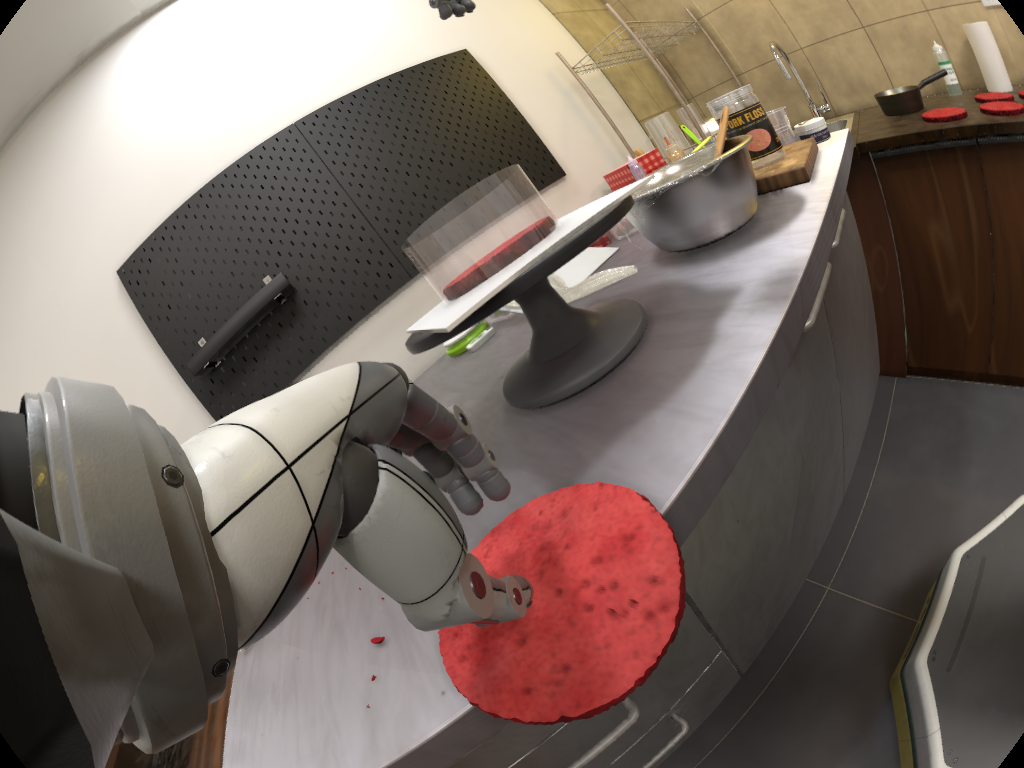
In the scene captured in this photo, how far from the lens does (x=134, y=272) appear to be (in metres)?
0.55

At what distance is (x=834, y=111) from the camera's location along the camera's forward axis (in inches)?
30.35

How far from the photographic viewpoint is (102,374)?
0.53 m

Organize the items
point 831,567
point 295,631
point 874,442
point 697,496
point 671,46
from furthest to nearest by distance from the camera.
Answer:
1. point 671,46
2. point 874,442
3. point 831,567
4. point 295,631
5. point 697,496

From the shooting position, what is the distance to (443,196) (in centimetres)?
88.8

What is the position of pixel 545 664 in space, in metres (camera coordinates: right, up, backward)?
(0.016, -0.130, -0.139)

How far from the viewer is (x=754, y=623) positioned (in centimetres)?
45.5

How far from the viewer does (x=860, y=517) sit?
64.0cm

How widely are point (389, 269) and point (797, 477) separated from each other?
938 millimetres

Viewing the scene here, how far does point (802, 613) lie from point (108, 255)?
6.397 ft

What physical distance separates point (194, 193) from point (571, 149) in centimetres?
112.6

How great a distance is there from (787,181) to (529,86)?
94.8 cm

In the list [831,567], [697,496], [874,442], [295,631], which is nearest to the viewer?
[697,496]

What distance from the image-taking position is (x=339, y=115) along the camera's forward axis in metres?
0.73

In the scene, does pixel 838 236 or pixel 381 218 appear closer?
pixel 838 236

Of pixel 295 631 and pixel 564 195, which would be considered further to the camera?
pixel 564 195

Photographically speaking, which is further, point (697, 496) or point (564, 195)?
point (564, 195)

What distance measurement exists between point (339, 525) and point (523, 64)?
1433mm

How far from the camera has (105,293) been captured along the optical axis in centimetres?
51.7

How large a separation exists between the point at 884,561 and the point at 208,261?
1.79 m

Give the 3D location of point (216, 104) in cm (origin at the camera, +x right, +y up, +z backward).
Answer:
(-80.3, 75.9, -57.8)

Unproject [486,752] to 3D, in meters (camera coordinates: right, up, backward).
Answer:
(-0.025, -0.359, -0.236)

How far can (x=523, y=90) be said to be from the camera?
0.96m
